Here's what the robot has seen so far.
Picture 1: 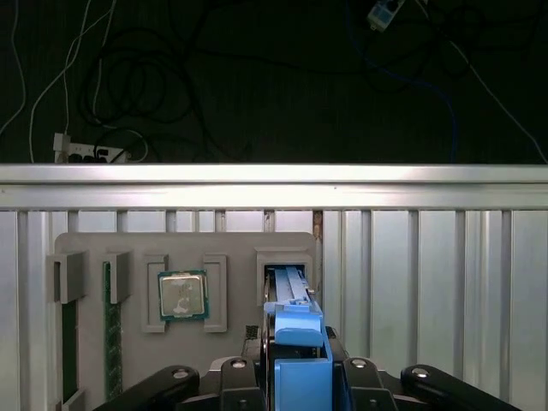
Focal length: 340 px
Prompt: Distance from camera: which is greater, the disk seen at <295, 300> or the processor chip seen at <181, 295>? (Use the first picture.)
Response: processor chip

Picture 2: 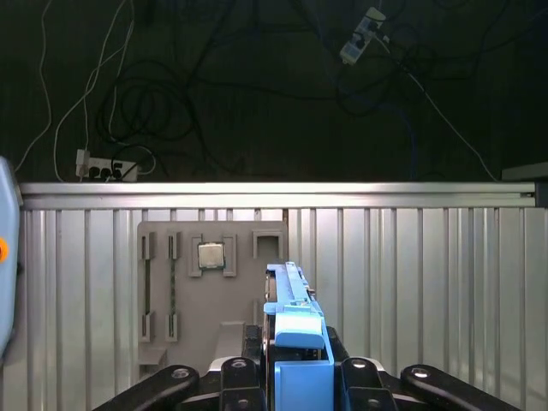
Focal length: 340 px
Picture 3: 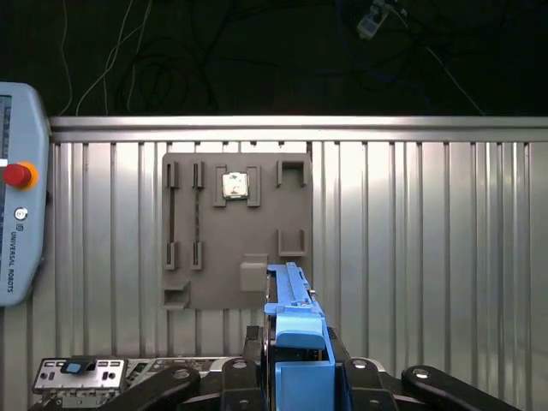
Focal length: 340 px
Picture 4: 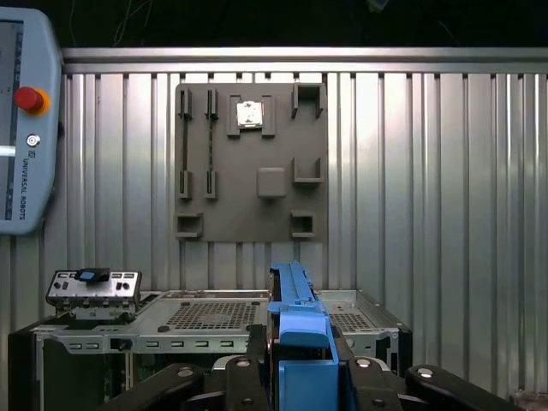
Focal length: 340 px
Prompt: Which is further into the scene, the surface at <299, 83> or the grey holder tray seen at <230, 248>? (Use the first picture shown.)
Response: surface at <299, 83>

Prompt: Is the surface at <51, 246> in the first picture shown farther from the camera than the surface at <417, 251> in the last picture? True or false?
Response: false

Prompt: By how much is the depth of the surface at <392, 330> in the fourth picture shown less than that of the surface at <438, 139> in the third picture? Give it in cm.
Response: 17.8

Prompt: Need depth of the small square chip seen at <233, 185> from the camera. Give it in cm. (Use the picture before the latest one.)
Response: 45.9

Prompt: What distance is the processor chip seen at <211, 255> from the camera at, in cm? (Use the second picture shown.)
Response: 45.9

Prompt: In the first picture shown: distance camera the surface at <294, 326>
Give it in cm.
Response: 12.8

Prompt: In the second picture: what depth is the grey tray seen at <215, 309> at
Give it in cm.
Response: 47.0

